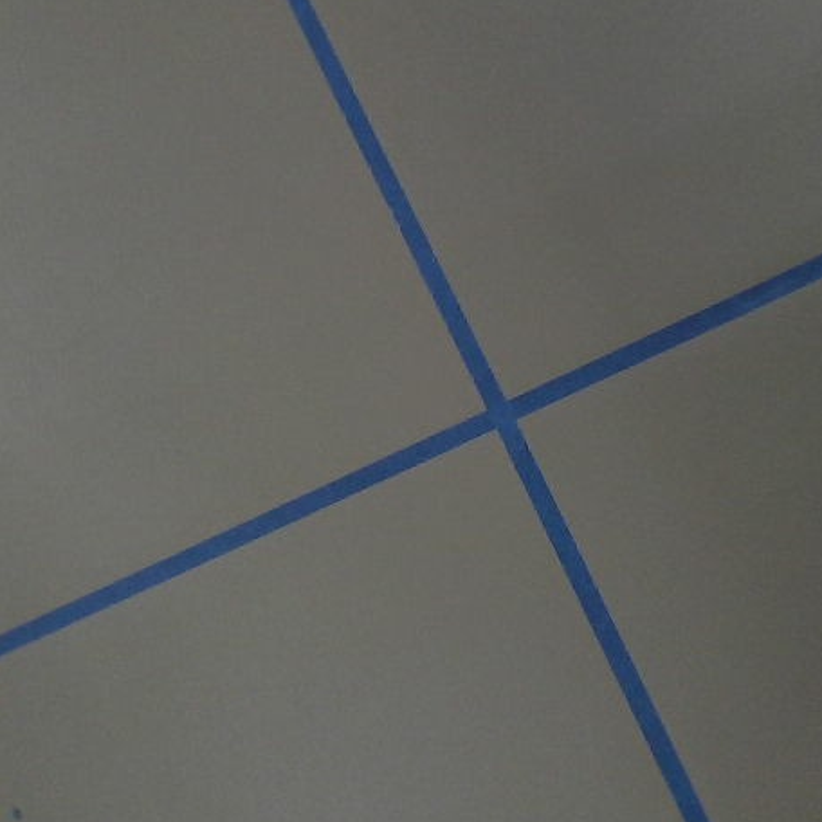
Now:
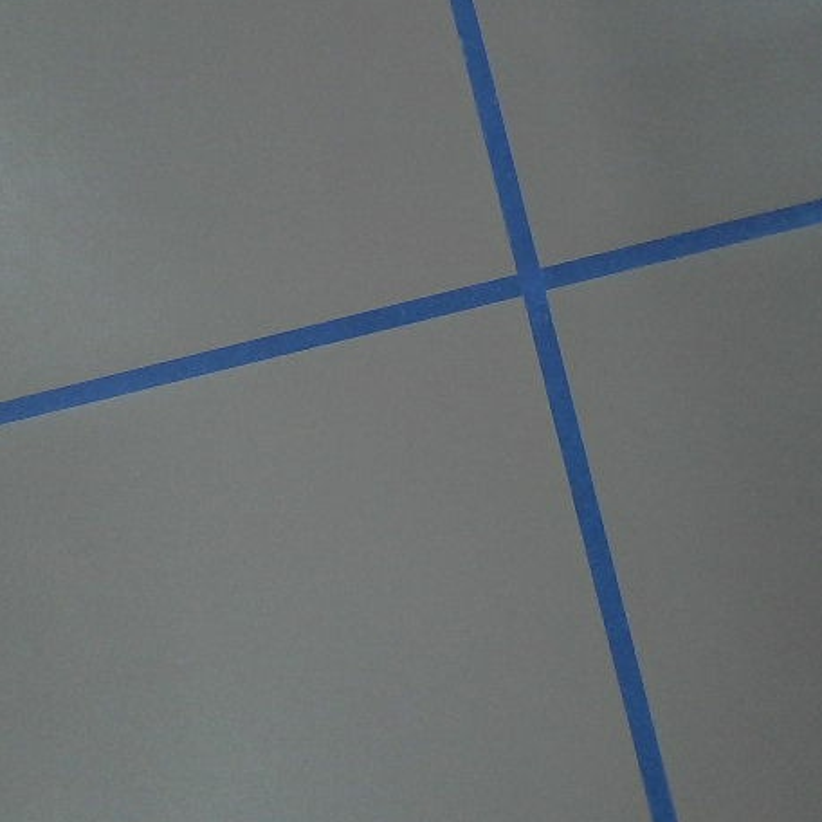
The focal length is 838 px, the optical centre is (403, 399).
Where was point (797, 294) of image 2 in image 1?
[749, 380]
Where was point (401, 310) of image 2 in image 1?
[387, 463]
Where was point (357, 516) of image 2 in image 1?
[385, 661]
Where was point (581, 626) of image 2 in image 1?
[612, 726]
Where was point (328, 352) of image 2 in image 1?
[329, 514]
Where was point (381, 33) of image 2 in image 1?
[318, 213]
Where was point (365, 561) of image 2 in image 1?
[400, 702]
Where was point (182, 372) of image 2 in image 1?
[200, 557]
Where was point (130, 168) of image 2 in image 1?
[117, 379]
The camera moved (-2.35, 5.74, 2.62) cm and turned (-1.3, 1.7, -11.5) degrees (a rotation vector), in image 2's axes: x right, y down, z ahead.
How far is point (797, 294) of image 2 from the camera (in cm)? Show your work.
Same point in image 1: (749, 380)
Lens distortion: small
Corrected for the turn = (749, 380) rotated by (1.3, -1.7, 11.5) degrees = (719, 428)
Parallax in y = 428 - 294 = 134 px
Pixels from centre = 428 - 399 = 29 px
Depth = (focal length * move down - pixels from centre * move ahead) / parallax = (838 * 5.74 - 29 * 2.62) / 134 = (4810.12 - 75.98) / 134 = 4734.14 / 134 = 35.3 cm
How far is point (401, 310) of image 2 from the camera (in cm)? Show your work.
Same point in image 1: (387, 463)
Lens distortion: small
Corrected for the turn = (387, 463) rotated by (1.3, -1.7, 11.5) degrees = (352, 437)
Parallax in y = 437 - 310 = 127 px
Pixels from centre = 437 - 399 = 38 px
Depth = (focal length * move down - pixels from centre * move ahead) / parallax = (838 * 5.74 - 38 * 2.62) / 127 = (4810.12 - 99.56) / 127 = 4710.56 / 127 = 37.1 cm
